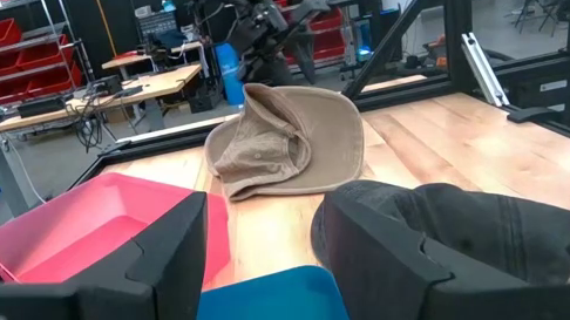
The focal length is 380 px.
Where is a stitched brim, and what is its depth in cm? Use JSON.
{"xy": [332, 122], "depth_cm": 53.6}
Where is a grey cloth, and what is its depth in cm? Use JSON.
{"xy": [515, 233], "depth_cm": 29.6}
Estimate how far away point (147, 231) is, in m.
0.079
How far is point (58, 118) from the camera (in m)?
2.074
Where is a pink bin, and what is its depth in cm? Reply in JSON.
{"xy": [46, 245], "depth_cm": 49.8}
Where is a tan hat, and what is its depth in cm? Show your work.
Pixel: (285, 149)
Edges: (206, 145), (362, 131)
Apparent size = √((362 - 206)² + (145 - 131)²) = 157 px
True size ≈ 23.0 cm
Distance from the camera = focal length × true size / apparent size = 380 × 23.0 / 157 = 55.7 cm
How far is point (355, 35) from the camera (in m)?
3.546
